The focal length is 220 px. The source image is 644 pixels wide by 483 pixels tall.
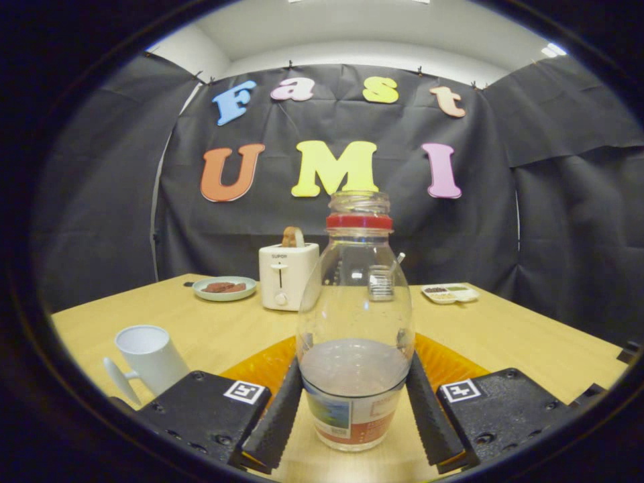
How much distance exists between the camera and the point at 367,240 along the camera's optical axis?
91 millimetres

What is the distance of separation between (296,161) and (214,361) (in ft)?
2.729

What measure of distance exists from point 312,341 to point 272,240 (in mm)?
769

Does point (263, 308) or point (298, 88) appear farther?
point (298, 88)

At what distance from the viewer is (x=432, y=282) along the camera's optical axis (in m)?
0.776

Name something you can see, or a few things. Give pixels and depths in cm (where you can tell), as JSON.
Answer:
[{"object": "desk", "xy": [521, 335], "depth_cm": 22.3}, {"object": "toaster", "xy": [285, 275], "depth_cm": 45.6}, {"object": "orange coaster", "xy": [452, 359], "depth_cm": 8.2}, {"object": "clear bottle", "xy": [355, 323]}, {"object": "white cup", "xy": [149, 355]}]

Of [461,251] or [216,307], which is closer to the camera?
[216,307]

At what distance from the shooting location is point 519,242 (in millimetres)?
725

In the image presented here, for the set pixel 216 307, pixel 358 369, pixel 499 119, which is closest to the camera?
pixel 358 369

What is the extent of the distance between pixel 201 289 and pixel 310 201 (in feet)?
1.721

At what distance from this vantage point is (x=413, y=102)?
82.3 centimetres

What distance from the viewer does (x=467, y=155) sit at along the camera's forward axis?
0.772m

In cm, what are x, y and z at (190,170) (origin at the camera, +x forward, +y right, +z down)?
(89.4, -66.8, -40.5)

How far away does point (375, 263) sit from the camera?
88 millimetres

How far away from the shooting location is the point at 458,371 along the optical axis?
0.232 ft

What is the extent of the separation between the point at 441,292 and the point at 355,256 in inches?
21.20

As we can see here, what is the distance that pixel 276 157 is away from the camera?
0.857 meters

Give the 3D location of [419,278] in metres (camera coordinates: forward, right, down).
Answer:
(0.781, 0.375, 0.165)
